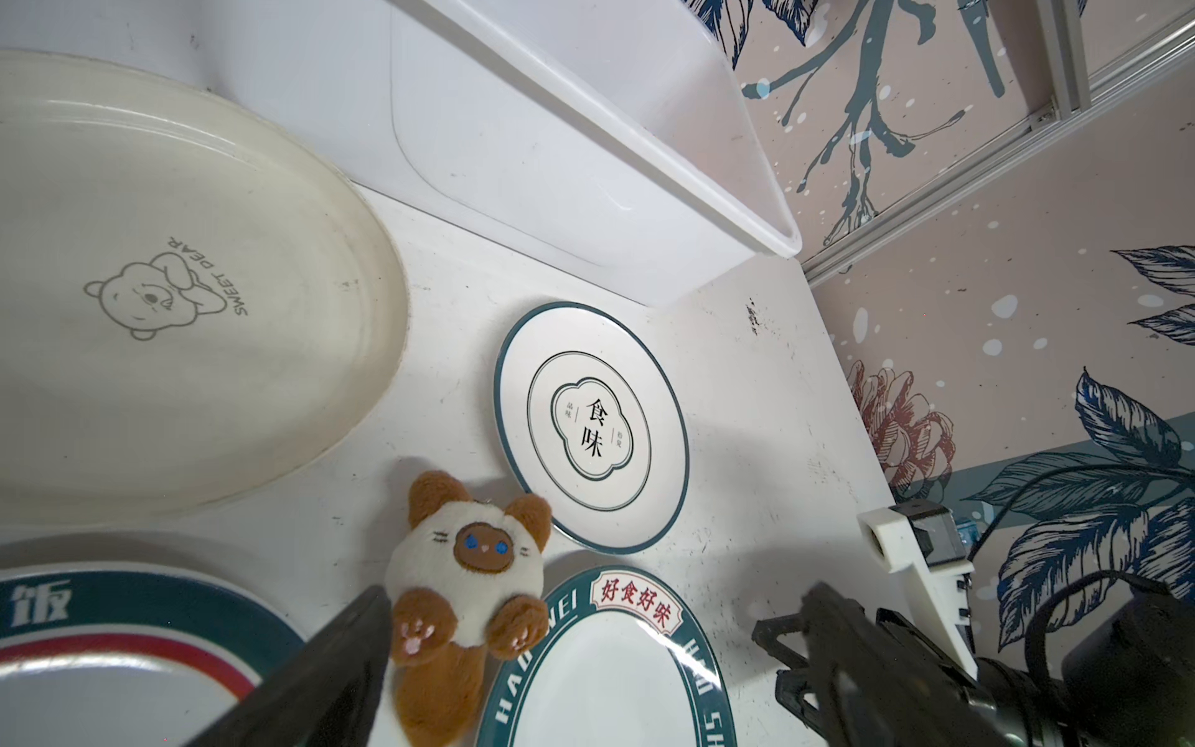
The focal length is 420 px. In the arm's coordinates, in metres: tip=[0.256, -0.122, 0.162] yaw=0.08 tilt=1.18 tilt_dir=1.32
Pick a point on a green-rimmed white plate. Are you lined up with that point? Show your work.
Green-rimmed white plate: at (134, 647)
Spot straight below the gripper: (412, 637)
Offset right in the picture ≈ -0.082 m
Offset up in the picture ≈ -0.002 m
Picture right, in the arm's axes = (cos(yaw), sin(yaw)) = (cos(0.08), sin(0.08)) = (0.997, 0.080)
Picture up, in the arm's axes = (-sin(yaw), cos(yaw)) = (-0.080, 0.997)
Move = offset right × picture right + offset up × picture up = -0.082 × (0.997, 0.080) + (-0.002) × (-0.080, 0.997) = (-0.082, -0.009) m
Target = tip + move = (0.256, -0.122) + (-0.082, -0.009) = (0.174, -0.131) m
Length of the move = √((-0.082)² + (-0.009)²) = 0.082 m
Lined up (within 0.02 m)? 0.082 ≥ 0.02, so no
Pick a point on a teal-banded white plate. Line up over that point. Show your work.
Teal-banded white plate: at (591, 424)
Spot straight below the gripper: (412, 637)
Offset right in the picture ≈ 0.114 m
Offset up in the picture ≈ 0.134 m
Picture right, in the arm's axes = (cos(yaw), sin(yaw)) = (cos(0.08), sin(0.08)) = (0.997, 0.080)
Picture up, in the arm's axes = (-sin(yaw), cos(yaw)) = (-0.080, 0.997)
Move = offset right × picture right + offset up × picture up = 0.114 × (0.997, 0.080) + 0.134 × (-0.080, 0.997) = (0.103, 0.143) m
Target = tip + move = (0.256, -0.122) + (0.103, 0.143) = (0.359, 0.021) m
Length of the move = √(0.103² + 0.143²) = 0.176 m
Already lined up (within 0.02 m)? 0.176 ≥ 0.02, so no
